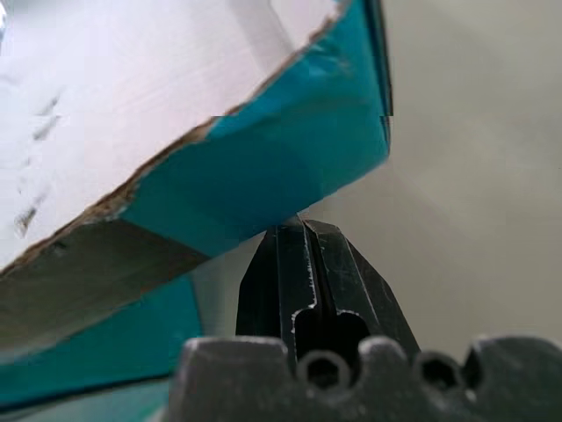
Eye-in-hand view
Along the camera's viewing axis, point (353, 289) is 6.4 centimeters out.
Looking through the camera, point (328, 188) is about 7.0 centimeters away.
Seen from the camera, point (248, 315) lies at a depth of 6.3 centimeters.
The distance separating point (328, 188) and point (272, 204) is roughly 1.2 centimeters.
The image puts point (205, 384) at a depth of 4.5 centimeters.
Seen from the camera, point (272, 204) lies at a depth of 6.8 centimeters.
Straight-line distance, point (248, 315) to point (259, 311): 0.4 centimeters.
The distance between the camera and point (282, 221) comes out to 7.4 centimeters.
